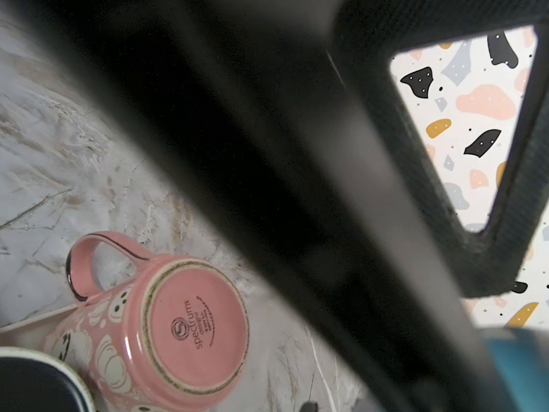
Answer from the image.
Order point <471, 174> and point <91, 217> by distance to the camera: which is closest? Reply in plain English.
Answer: Looks like point <91, 217>.
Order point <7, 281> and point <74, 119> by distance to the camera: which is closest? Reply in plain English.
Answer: Looks like point <7, 281>.
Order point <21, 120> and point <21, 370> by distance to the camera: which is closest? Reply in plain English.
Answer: Looks like point <21, 370>.
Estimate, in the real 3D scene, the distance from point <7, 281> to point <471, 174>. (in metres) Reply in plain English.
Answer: My estimate is 0.495m.
